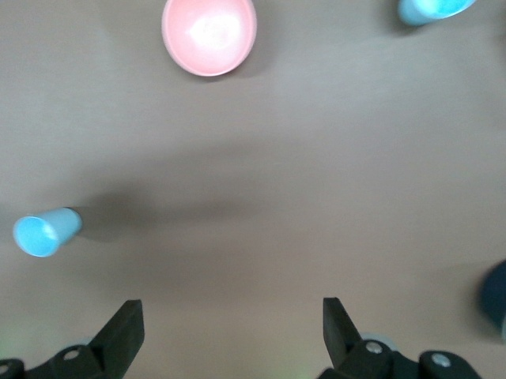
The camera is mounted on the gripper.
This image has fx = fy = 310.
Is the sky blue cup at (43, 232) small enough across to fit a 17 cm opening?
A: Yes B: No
A
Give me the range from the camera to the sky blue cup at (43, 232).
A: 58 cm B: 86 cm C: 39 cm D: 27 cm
A
